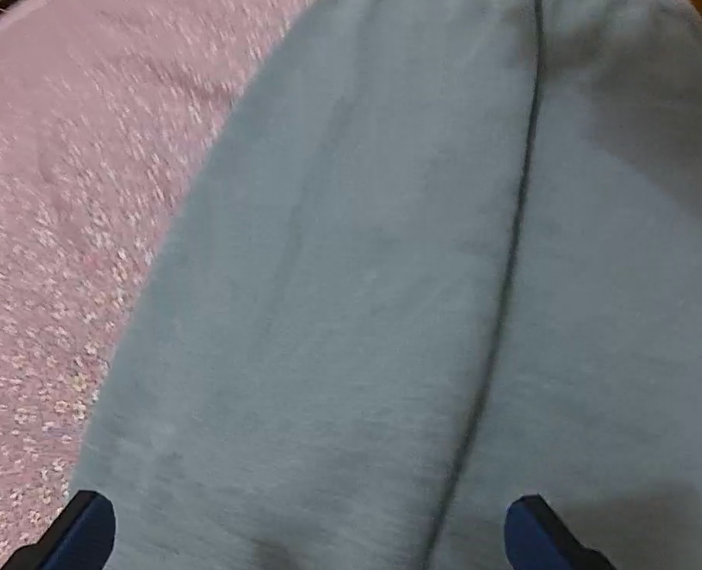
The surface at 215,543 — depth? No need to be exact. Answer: 18 cm.
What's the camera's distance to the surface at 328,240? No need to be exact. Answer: 24 cm.
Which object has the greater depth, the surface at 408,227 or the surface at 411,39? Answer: The surface at 411,39.
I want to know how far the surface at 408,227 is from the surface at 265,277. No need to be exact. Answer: 8 cm.
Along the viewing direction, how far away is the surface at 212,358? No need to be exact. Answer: 23 cm.
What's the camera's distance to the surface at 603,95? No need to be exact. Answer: 24 cm.
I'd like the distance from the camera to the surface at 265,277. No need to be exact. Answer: 24 cm.
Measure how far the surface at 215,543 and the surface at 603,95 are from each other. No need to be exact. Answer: 32 cm.
